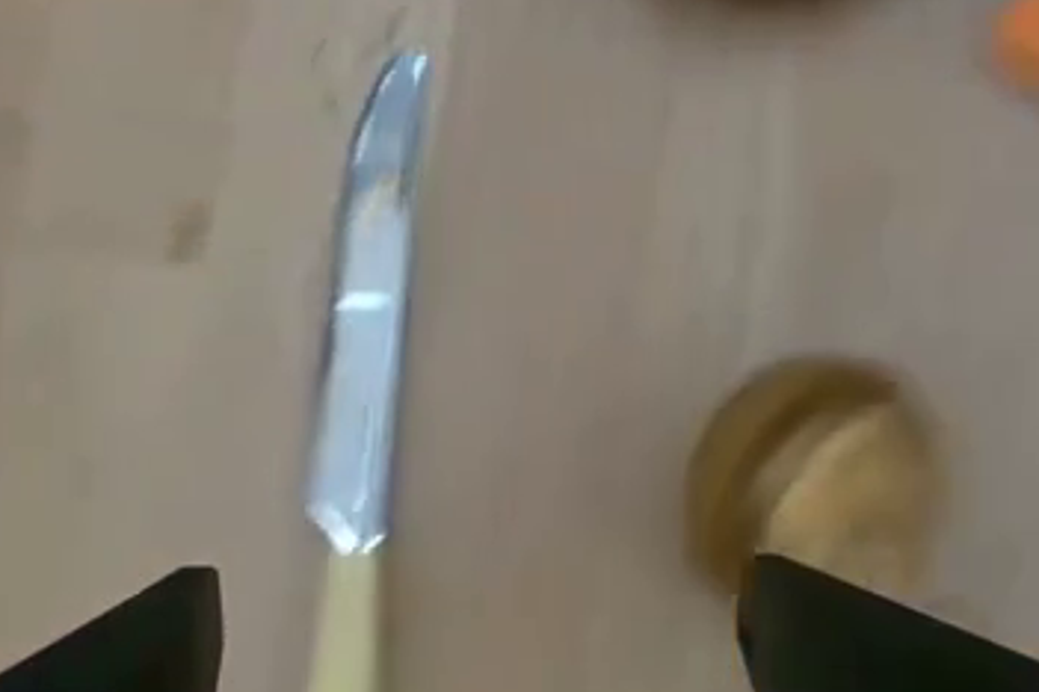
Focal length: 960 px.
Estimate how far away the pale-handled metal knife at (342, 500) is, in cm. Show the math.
True size ≈ 1.6 cm
Endpoints: (308, 498), (385, 504)
Size in pixels = √((385 − 308)² + (504 − 498)²) = 77 px
Depth = focal length × true size ÷ size in pixels = 960 × 1.6 ÷ 77 = 19.9 cm
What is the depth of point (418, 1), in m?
0.20
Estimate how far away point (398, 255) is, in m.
0.20
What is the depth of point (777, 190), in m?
0.19
